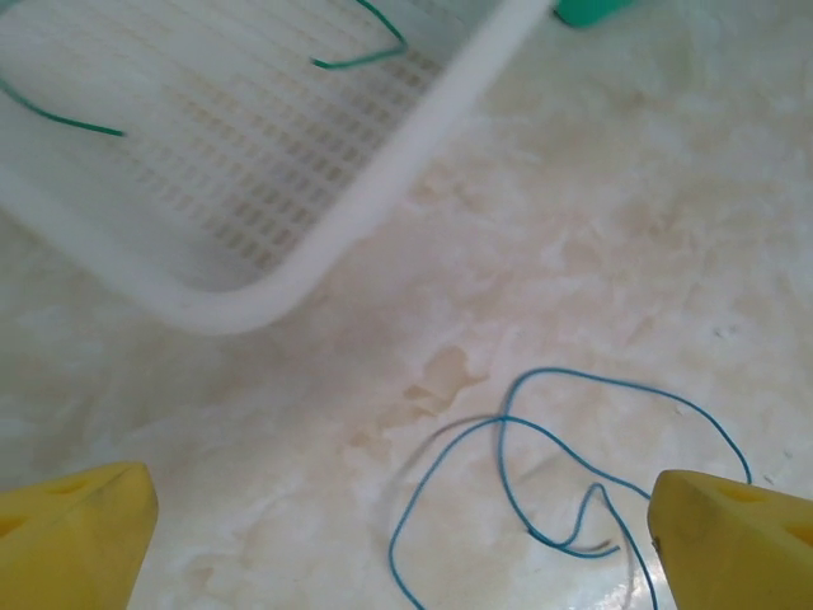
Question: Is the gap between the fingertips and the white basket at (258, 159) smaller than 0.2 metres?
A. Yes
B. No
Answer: B

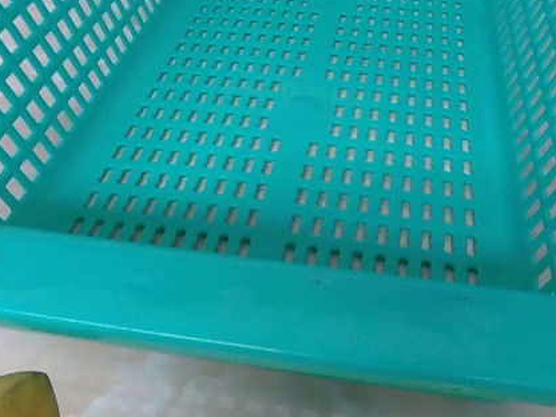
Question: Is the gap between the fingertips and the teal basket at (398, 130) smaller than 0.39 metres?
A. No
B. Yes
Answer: B

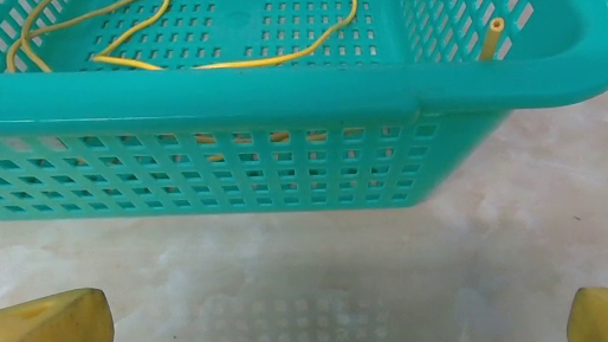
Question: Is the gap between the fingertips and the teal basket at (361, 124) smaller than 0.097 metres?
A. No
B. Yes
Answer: B

